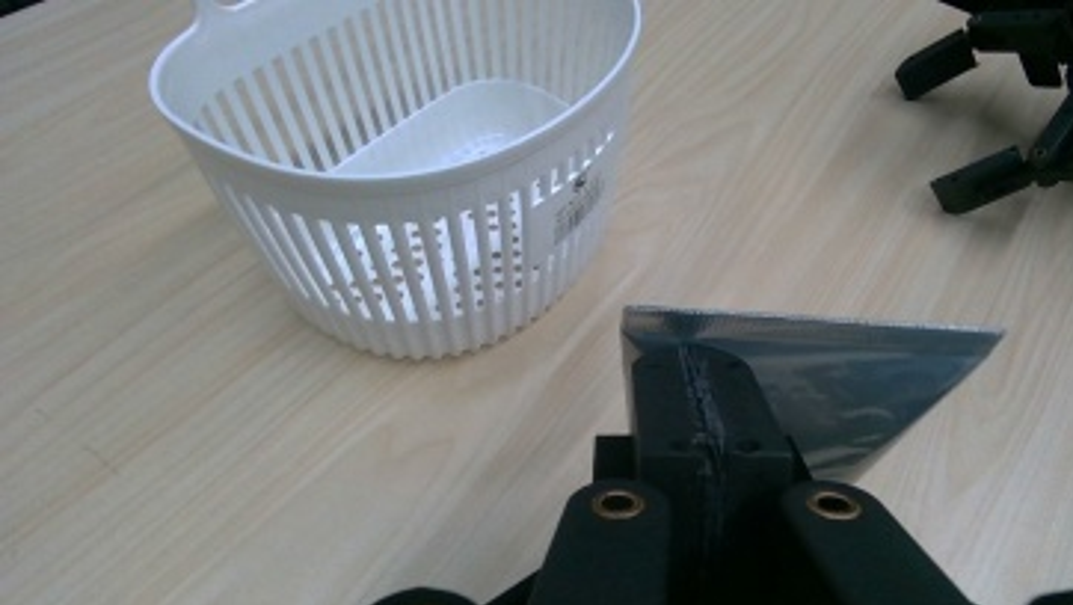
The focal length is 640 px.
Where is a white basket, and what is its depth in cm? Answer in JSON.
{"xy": [398, 126], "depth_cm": 28.1}
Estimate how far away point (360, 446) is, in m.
0.233
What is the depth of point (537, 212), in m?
0.210
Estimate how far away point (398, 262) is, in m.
0.202
